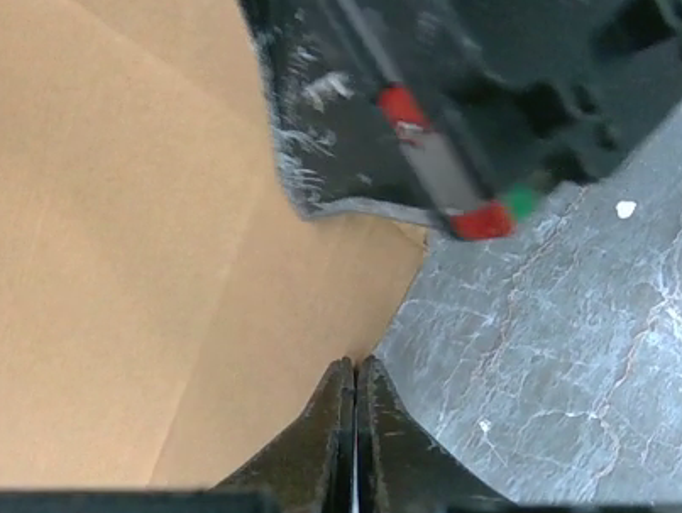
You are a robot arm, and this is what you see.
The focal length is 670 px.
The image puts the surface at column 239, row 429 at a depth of 0.212m.
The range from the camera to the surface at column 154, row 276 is 0.235m.
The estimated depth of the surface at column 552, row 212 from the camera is 0.255m.
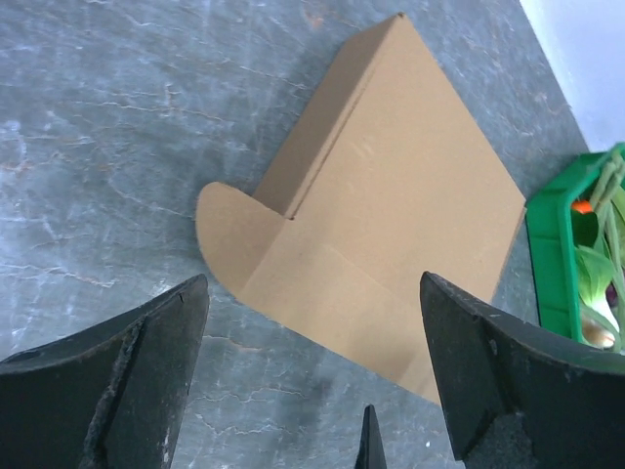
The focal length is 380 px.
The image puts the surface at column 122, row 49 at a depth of 0.229m.
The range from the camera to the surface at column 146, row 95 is 0.240m.
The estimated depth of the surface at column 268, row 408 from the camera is 0.316m.
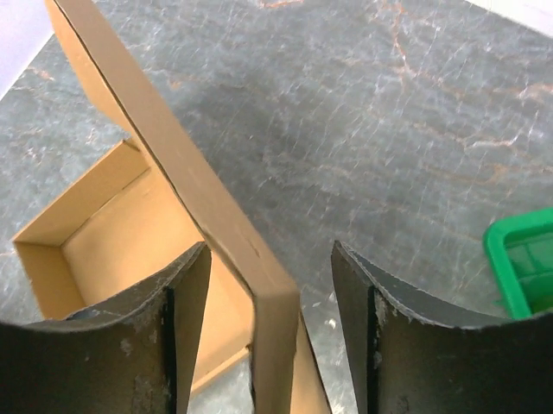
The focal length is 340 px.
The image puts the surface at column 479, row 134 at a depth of 0.325m.
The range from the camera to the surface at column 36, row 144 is 0.495m.
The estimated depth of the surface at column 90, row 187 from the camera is 0.398m.
